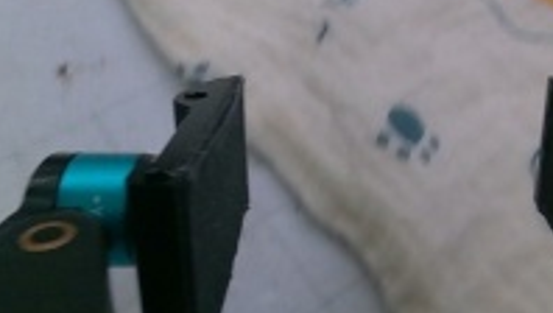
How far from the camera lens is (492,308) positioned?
13.0 centimetres

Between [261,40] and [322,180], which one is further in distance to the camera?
[261,40]

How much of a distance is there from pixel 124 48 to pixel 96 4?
0.066 feet

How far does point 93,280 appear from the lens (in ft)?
0.210

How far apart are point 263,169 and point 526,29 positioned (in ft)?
0.299

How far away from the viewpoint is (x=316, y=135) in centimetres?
15.4

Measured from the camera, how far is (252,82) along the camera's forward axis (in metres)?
0.163

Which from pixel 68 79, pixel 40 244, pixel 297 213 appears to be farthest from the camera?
pixel 68 79

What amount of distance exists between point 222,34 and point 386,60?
47 millimetres

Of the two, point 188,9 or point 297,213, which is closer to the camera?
point 297,213

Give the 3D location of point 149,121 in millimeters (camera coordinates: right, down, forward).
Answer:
(-32, -9, 156)

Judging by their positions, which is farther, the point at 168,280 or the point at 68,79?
the point at 68,79

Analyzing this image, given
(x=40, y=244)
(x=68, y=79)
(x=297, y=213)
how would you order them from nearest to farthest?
(x=40, y=244), (x=297, y=213), (x=68, y=79)

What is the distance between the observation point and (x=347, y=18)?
175 mm

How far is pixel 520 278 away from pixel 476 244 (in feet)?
0.039

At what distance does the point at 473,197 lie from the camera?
144mm

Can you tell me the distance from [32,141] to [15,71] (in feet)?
0.078

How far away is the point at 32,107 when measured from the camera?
0.159 m

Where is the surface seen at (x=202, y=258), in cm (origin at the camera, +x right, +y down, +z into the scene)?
(-0.9, 1.2, 7.7)

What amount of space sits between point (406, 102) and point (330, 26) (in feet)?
0.109

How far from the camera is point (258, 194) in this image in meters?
0.145

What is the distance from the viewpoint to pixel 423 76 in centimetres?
16.3

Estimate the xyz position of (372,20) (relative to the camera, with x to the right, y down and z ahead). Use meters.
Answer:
(0.029, -0.040, 0.174)
